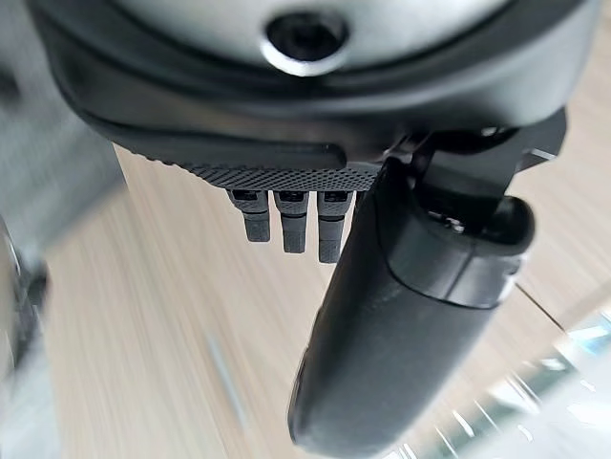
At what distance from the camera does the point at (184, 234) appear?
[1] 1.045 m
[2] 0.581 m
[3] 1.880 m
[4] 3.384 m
[2]
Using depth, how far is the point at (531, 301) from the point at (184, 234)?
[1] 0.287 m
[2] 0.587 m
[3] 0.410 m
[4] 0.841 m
[2]
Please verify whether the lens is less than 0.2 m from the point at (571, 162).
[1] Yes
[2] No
[2]
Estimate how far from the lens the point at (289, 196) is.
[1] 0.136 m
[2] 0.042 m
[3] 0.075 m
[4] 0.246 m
[1]
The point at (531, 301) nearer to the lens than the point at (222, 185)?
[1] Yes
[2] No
[2]
